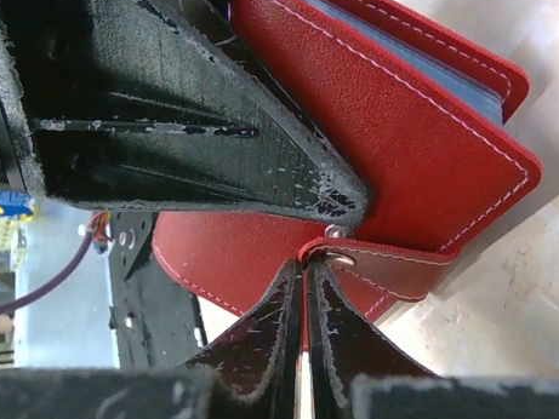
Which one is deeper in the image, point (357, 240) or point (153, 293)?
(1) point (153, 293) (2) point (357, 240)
(1) point (153, 293)
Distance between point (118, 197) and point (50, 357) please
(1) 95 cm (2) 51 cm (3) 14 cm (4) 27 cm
(2) 51 cm
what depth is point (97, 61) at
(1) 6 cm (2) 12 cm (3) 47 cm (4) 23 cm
(2) 12 cm
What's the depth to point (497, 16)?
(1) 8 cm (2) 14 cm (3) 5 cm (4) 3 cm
(2) 14 cm
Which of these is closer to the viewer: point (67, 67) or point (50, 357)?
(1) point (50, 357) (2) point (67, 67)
(2) point (67, 67)
